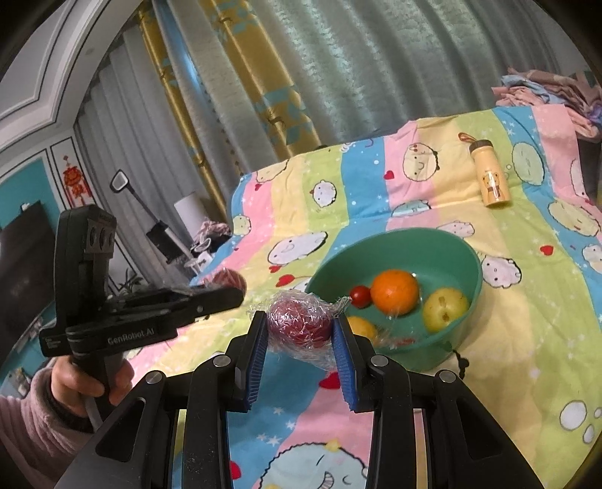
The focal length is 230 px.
nearer the camera, the point at x=175, y=258 or the bowl near x=467, y=256: bowl near x=467, y=256
the point at x=121, y=245 distance from viewpoint (centimetres): 202.7
the point at x=398, y=380 → the bowl near x=467, y=256 length (centimetres): 21.2
est. distance the point at x=185, y=217 to the point at x=468, y=251 (centimetres): 137.8
camera-to-point at x=307, y=444 distance (centimetres): 17.0
